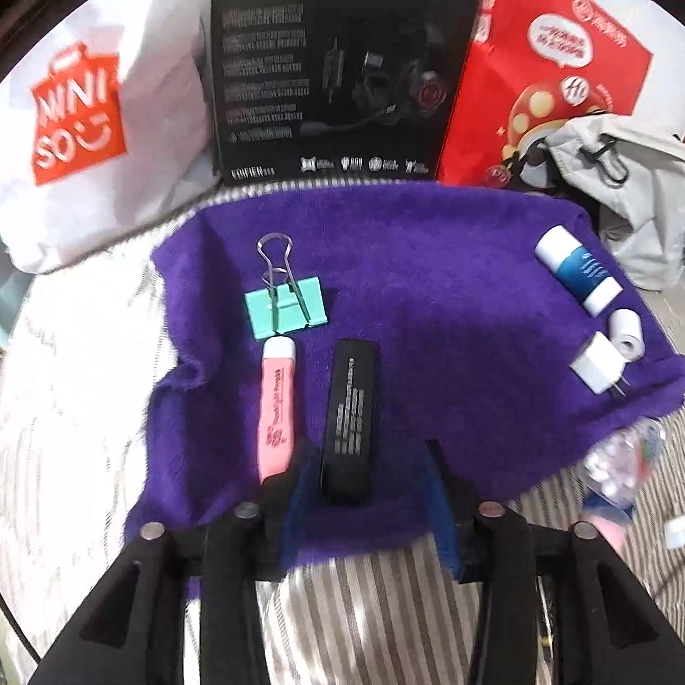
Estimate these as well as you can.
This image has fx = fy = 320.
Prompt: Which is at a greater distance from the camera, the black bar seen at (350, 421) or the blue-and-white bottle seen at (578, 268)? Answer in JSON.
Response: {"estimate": "blue-and-white bottle"}

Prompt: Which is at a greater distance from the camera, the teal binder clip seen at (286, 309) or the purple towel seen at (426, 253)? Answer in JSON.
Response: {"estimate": "purple towel"}

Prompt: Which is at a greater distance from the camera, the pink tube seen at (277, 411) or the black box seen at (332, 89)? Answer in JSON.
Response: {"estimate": "black box"}

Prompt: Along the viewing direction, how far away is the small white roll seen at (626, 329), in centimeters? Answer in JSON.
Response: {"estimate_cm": 18.4}

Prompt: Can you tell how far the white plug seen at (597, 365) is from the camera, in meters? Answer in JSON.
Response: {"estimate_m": 0.168}

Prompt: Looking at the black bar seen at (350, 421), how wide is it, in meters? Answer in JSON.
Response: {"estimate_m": 0.022}

